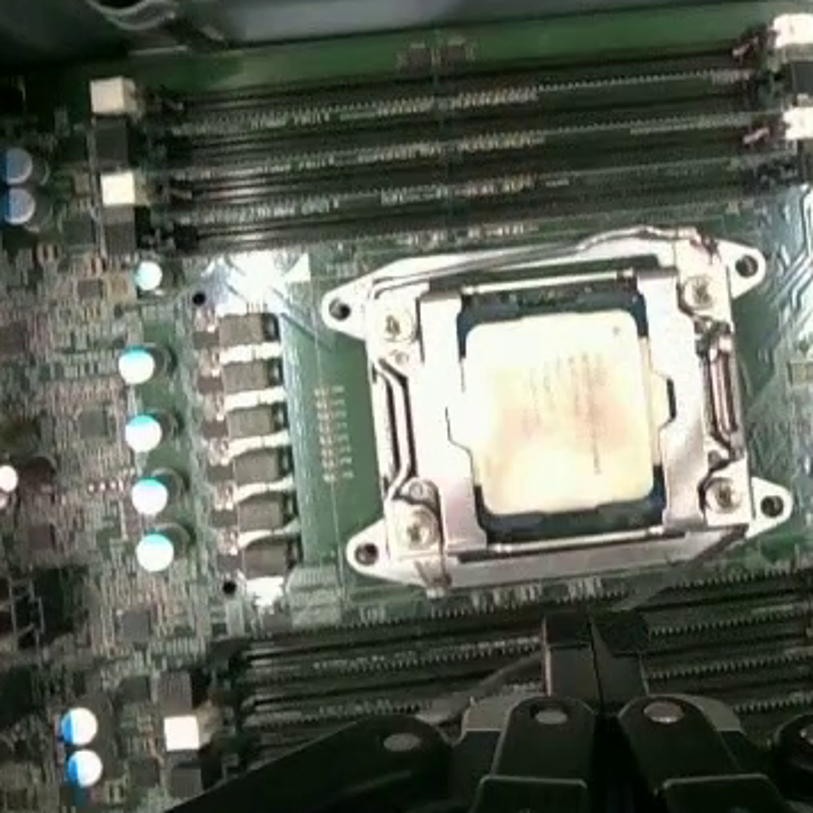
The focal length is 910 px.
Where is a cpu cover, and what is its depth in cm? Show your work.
Position in the image: (407, 414)
Opposite edges: (376, 426), (741, 389)
Span in pixels = sqrt((741 - 376)^2 + (426 - 389)^2) = 367 px
True span ≈ 8.3 cm
Depth = focal length * true span / span in pixels = 910 * 8.3 / 367 = 20.6 cm
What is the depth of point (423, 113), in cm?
20.8
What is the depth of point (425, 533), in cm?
20.2
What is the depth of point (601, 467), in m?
0.202
